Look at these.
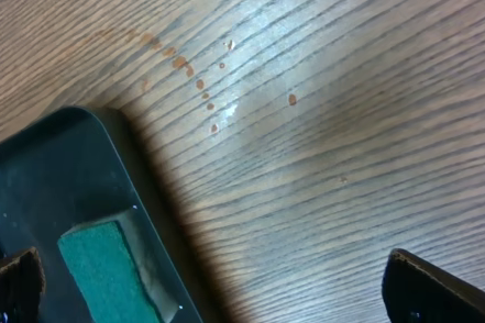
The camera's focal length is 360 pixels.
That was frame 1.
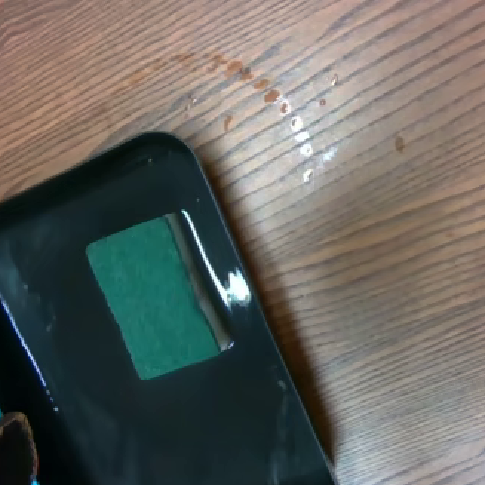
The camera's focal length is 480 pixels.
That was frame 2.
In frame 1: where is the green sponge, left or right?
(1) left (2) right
1
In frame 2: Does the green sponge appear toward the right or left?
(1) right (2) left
2
